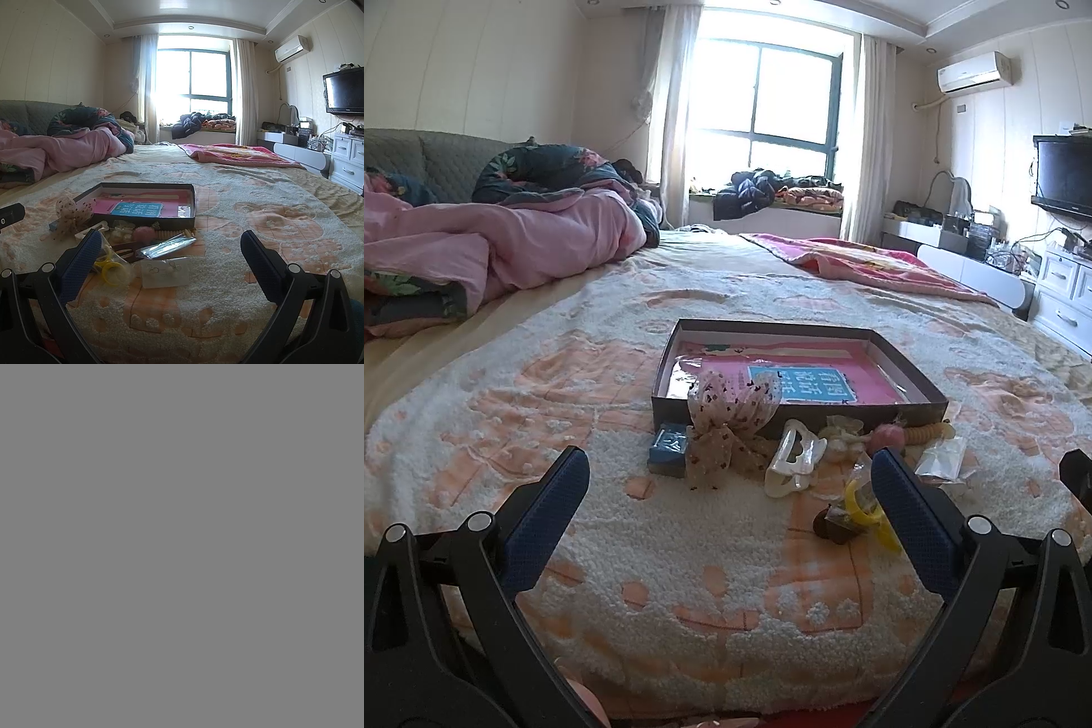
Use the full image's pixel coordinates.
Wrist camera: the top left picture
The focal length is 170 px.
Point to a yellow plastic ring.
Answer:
(112,270)

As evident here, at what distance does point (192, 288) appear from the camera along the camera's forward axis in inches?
7.77

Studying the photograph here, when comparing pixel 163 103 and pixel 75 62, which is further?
pixel 163 103

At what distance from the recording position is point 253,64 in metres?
2.46

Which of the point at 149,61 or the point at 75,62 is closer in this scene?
the point at 75,62

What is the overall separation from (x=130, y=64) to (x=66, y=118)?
7.282 feet

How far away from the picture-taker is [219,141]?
2991mm

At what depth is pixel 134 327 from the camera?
13.8 centimetres

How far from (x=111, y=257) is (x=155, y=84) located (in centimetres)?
297.2

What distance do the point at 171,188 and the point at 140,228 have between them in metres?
0.25

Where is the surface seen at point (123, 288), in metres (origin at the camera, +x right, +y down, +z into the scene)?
(-0.075, 0.143, 0.188)

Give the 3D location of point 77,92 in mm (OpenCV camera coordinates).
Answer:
(-1510, -1335, 1948)

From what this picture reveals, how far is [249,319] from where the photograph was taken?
0.471 feet

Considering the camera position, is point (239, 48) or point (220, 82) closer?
point (239, 48)

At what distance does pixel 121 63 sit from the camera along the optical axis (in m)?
2.56

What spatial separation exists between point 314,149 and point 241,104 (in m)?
1.53

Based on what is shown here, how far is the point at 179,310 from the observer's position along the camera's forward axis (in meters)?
0.16

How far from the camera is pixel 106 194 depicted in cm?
51.5
